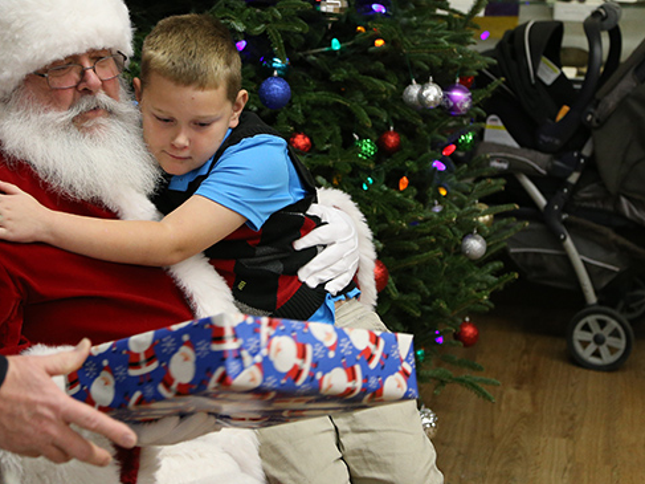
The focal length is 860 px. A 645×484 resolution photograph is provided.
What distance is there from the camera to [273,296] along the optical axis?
1.76 meters

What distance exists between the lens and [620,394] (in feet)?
11.5

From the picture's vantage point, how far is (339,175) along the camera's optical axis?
2468 millimetres

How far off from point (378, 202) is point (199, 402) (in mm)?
1457

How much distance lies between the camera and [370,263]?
2096mm

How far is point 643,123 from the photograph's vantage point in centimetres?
357

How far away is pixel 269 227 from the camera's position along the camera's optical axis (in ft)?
5.80

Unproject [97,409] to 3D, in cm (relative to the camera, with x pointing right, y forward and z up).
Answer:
(-28, 104, -21)

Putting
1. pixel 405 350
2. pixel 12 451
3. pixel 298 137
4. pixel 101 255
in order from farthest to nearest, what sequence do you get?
pixel 298 137, pixel 101 255, pixel 405 350, pixel 12 451

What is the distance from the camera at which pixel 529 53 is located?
11.9ft

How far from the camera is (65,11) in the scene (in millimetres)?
1563

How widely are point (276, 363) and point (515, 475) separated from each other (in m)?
2.08

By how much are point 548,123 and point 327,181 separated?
5.01ft

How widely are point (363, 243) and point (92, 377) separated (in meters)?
1.14

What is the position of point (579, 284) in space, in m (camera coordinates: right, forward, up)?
(1.11, 3.83, -0.18)

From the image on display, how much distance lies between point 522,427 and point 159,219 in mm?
1978

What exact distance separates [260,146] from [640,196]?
2330mm

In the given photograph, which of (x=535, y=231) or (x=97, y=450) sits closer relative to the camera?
(x=97, y=450)

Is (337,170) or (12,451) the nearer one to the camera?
(12,451)

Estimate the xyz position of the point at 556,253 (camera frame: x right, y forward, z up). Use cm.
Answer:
(100, 378, -5)

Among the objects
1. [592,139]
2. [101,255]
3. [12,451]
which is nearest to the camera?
[12,451]

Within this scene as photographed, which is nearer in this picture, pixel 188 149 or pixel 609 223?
pixel 188 149

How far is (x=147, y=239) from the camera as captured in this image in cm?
151
